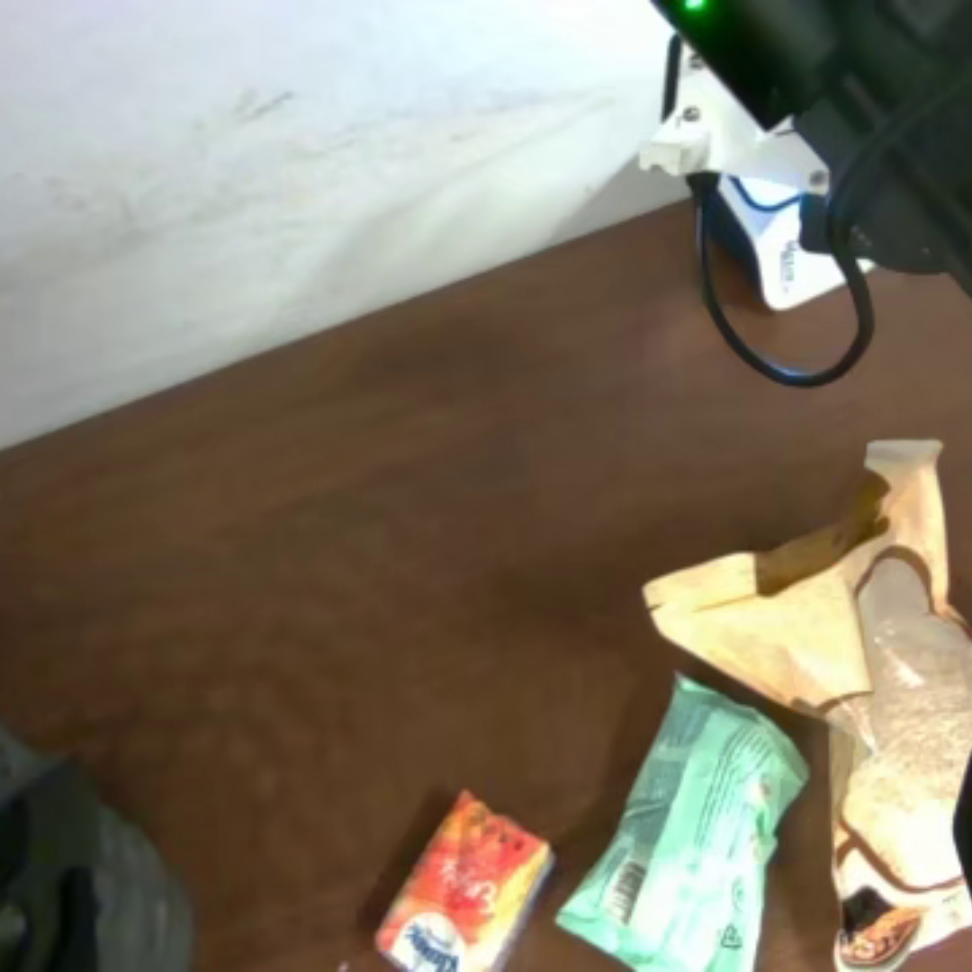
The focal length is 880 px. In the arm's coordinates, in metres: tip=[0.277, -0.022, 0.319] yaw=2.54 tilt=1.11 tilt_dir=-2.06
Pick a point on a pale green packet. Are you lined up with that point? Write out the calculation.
Pale green packet: pixel (665, 908)
Where the gripper would land if it went straight down: below the image
Gap right in the image ≈ -0.011 m
Gap up in the image ≈ 0.046 m
Image right, in the arm's axes = (cos(yaw), sin(yaw)) = (cos(2.54), sin(2.54)) = (-0.824, 0.566)
Image up, in the arm's axes = (-sin(yaw), cos(yaw)) = (-0.566, -0.824)
Move = gap right × image right + gap up × image up = -0.011 × (-0.824, 0.566) + 0.046 × (-0.566, -0.824) = (-0.017, -0.044) m
Goal = tip + move = (0.277, -0.022) + (-0.017, -0.044) = (0.260, -0.066) m
Distance to move = √((-0.017)² + (-0.044)²) = 0.047 m
Lined up (within 0.02 m)? 0.047 ≥ 0.02, so no
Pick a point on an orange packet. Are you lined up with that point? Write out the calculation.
Orange packet: pixel (460, 908)
Where the gripper would land if it went straight down: below the image
Gap right in the image ≈ -0.099 m
Gap up in the image ≈ 0.050 m
Image right, in the arm's axes = (cos(yaw), sin(yaw)) = (cos(2.54), sin(2.54)) = (-0.824, 0.566)
Image up, in the arm's axes = (-sin(yaw), cos(yaw)) = (-0.566, -0.824)
Move = gap right × image right + gap up × image up = -0.099 × (-0.824, 0.566) + 0.050 × (-0.566, -0.824) = (0.053, -0.097) m
Goal = tip + move = (0.277, -0.022) + (0.053, -0.097) = (0.330, -0.119) m
Distance to move = √(0.053² + (-0.097)²) = 0.111 m
Lined up (within 0.02 m)? 0.111 ≥ 0.02, so no
